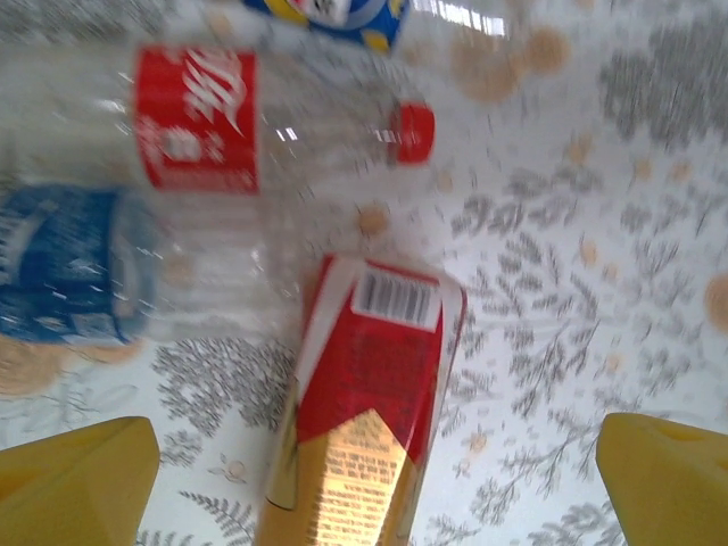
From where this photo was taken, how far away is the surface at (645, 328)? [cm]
27.0 cm.

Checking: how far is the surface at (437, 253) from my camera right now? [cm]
24.8 cm.

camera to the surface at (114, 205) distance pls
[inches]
6.6 in.

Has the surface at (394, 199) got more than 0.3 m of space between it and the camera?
No.

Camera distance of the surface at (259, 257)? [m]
0.229 m.

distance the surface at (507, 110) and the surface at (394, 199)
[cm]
9.2 cm.

